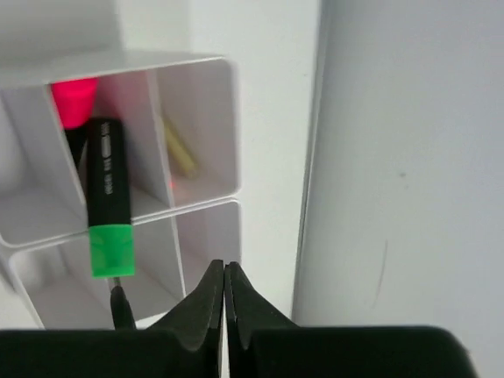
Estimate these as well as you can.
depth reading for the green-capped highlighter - 8.4in
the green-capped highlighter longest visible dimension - 4.0in
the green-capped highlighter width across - 1.0in
